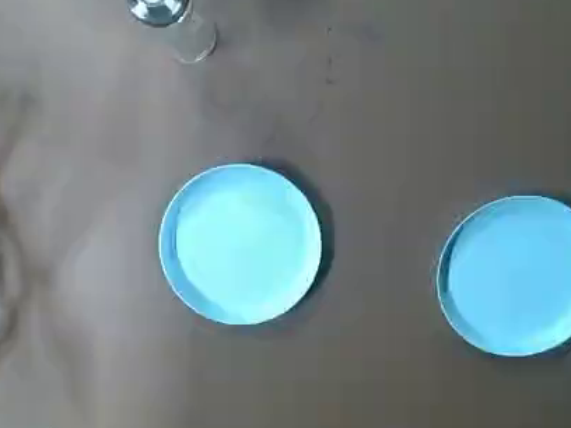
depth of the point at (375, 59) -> 0.614 m.
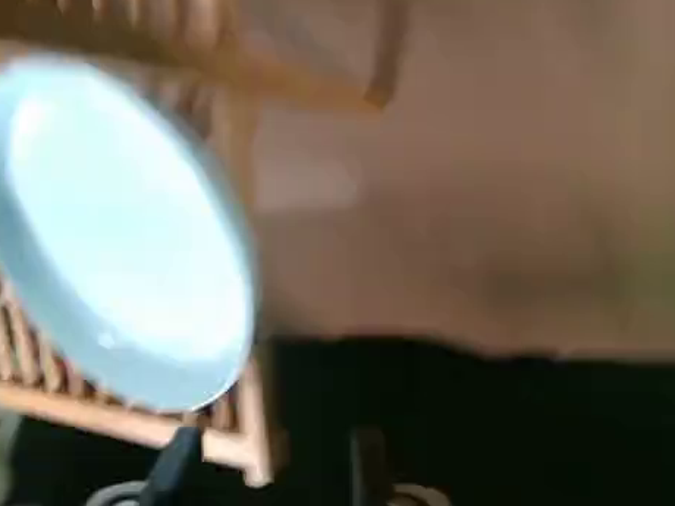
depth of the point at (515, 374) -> 0.751 m.
